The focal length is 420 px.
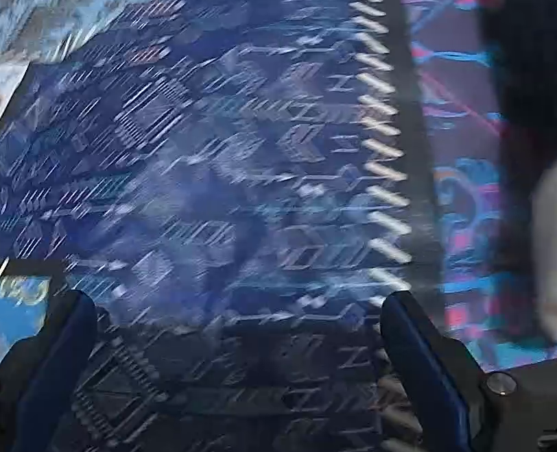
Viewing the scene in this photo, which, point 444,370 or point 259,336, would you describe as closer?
point 444,370

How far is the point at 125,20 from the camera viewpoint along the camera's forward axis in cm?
19.0

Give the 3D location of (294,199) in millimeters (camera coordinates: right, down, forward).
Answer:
(6, -9, 148)

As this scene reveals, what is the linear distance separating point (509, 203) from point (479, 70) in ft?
0.208

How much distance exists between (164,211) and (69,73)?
109 mm

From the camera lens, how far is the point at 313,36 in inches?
6.64

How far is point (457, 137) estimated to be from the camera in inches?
6.04

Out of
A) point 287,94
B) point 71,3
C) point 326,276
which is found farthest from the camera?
point 71,3

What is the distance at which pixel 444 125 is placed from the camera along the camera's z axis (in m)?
0.155

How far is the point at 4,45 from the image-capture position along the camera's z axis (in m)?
0.218

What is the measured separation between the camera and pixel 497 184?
5.74 inches

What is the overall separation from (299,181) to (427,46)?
0.288 ft

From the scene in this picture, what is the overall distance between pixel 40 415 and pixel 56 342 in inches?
0.74

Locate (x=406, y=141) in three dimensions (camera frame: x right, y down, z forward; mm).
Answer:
(49, -31, 154)

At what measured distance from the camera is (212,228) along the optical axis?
144 millimetres

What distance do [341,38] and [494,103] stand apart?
0.237 ft

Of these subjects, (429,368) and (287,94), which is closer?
(429,368)

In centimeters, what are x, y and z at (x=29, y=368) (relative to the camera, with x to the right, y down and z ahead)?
(-5.1, 3.1, 7.4)

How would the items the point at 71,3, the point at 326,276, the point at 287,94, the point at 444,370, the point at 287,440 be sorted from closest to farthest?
the point at 444,370
the point at 287,440
the point at 326,276
the point at 287,94
the point at 71,3

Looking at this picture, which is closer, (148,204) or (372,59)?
(148,204)

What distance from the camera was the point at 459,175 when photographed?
148 mm

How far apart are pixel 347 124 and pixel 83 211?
0.105m

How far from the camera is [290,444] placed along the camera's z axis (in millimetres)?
114
